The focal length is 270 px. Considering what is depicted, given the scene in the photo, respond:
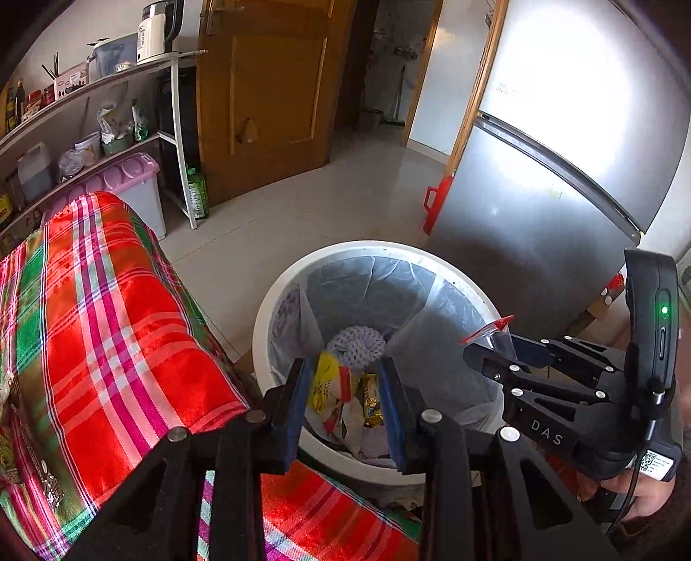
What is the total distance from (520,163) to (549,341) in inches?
18.19

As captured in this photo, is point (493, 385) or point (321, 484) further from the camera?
point (493, 385)

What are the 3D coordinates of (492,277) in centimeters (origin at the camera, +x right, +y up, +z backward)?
(38.8, 4.9, -60.5)

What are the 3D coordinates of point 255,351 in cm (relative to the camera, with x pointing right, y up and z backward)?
(-6.4, -4.1, -18.8)

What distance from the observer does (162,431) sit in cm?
9.8

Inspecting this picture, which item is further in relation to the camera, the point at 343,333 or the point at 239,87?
the point at 239,87

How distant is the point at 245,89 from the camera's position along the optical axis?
0.787 m

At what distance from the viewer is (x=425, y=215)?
1.299 m

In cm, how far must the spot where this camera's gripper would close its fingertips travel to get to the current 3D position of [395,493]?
13.7

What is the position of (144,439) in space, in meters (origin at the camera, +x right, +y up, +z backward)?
(-0.100, -0.072, -0.093)

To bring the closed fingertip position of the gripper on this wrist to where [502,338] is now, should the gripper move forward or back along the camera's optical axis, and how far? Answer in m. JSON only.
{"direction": "forward", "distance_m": 0.033}

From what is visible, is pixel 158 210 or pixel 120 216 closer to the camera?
pixel 120 216

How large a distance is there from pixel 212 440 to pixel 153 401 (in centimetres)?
7.4

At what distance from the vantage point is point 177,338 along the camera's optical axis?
14.0 cm

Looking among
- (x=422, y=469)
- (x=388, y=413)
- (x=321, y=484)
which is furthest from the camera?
(x=321, y=484)

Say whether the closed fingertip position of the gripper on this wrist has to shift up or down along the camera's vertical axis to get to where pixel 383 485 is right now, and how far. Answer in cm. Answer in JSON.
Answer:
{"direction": "down", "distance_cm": 8.7}

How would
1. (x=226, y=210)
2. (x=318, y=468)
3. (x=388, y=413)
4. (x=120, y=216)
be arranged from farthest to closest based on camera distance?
(x=226, y=210)
(x=120, y=216)
(x=318, y=468)
(x=388, y=413)

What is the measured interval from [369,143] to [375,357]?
7.124 ft

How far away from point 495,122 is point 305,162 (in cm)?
112.5

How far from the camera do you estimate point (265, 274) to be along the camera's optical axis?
87.3 cm

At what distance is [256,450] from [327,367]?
265 mm

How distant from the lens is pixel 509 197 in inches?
18.60

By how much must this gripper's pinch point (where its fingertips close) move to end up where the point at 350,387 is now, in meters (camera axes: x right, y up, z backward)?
(0.011, -0.079, -0.192)

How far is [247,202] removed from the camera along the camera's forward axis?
3.688 ft

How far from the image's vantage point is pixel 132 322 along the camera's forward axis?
0.437 feet

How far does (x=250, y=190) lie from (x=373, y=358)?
1144 millimetres

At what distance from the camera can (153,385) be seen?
112 millimetres
